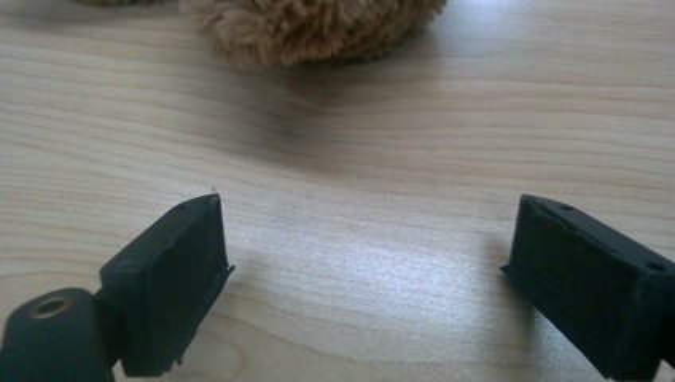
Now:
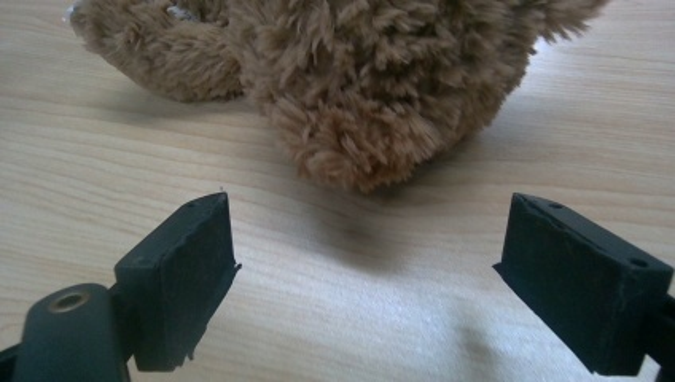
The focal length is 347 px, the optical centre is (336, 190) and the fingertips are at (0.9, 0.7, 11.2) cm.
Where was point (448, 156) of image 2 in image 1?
[396, 54]
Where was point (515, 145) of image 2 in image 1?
[469, 41]
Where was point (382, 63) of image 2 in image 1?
out of view
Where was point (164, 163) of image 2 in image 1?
[74, 71]
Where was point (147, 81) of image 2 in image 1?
out of view
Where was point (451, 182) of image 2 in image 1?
[399, 79]
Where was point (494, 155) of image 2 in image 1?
[447, 51]
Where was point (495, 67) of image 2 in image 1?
out of view
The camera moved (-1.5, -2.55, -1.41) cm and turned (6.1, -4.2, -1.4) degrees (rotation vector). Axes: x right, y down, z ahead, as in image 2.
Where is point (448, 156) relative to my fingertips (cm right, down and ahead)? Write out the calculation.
In image 1: (396, 54)
Lens distortion: small
Corrected for the turn = (396, 54) rotated by (-6.1, 4.2, 1.4) degrees = (423, 95)
Parallax in y = 95 - 156 = -61 px
Pixels from centre = 95 - 190 = -95 px
Depth = (focal length × move down - pixels from centre × move ahead) / parallax = (347 × (-2.55) - (-95) × (-1.41)) / (-61) = (-884.85 - 133.95) / (-61) = -1018.8 / (-61) = 16.7 cm
Right of the camera = (x - centre x) × depth / focal length = (448 - 336) × 16.7 / 347 = 5.4 cm
Down from the camera = (y - centre y) × depth / focal length = (156 - 190) × 16.7 / 347 = -1.6 cm
From the fingertips = (right, down, depth) - fingertips = (5.4, -1.6, 16.7) - (0.9, 0.7, 11.2) = (4.5, -2.3, 5.5) cm
Between the fingers? no
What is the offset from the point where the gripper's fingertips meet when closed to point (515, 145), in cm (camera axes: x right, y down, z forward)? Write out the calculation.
In image 1: (469, 41)
Lens distortion: small
Corrected for the turn = (469, 41) rotated by (-6.1, 4.2, 1.4) degrees = (496, 83)
Parallax in y = 83 - 145 = -62 px
Pixels from centre = 83 - 190 = -107 px
Depth = (focal length × move down - pixels from centre × move ahead) / parallax = (347 × (-2.55) - (-107) × (-1.41)) / (-62) = (-884.85 - 150.87) / (-62) = -1035.72 / (-62) = 16.7 cm
Right of the camera = (x - centre x) × depth / focal length = (515 - 336) × 16.7 / 347 = 8.6 cm
Down from the camera = (y - centre y) × depth / focal length = (145 - 190) × 16.7 / 347 = -2.2 cm
From the fingertips = (right, down, depth) - fingertips = (8.6, -2.2, 16.7) - (0.9, 0.7, 11.2) = (7.7, -2.9, 5.5) cm
Between the fingers? no
